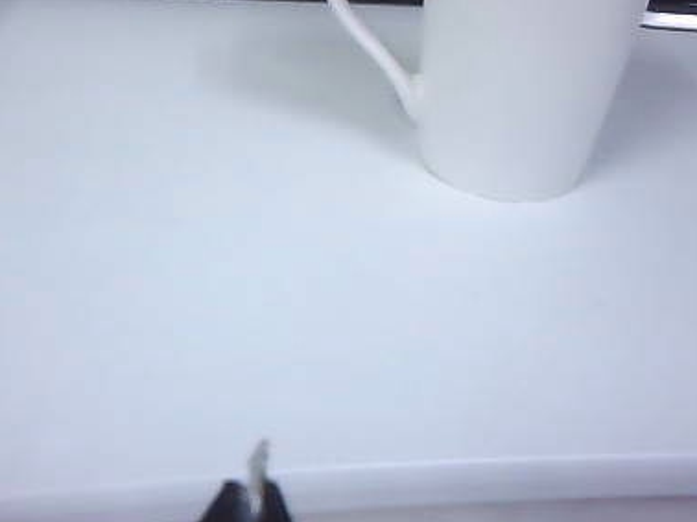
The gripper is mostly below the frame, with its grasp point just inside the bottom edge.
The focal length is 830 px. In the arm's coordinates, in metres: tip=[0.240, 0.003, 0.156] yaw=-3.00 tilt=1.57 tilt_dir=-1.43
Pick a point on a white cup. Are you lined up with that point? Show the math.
White cup: at (543, 8)
Where the gripper would land if lowered vertically: below the picture
Offset right in the picture ≈ 0.077 m
Offset up in the picture ≈ 0.205 m
Picture right, in the arm's axes = (cos(yaw), sin(yaw)) = (cos(-3.00), sin(-3.00)) = (-0.990, -0.141)
Picture up, in the arm's axes = (-sin(yaw), cos(yaw)) = (0.141, -0.990)
Move = offset right × picture right + offset up × picture up = 0.077 × (-0.990, -0.141) + 0.205 × (0.141, -0.990) = (-0.047, -0.214) m
Goal = tip + move = (0.240, 0.003) + (-0.047, -0.214) = (0.193, -0.211) m
Length of the move = √((-0.047)² + (-0.214)²) = 0.219 m
Lined up (within 0.02 m)? 0.219 ≥ 0.02, so no
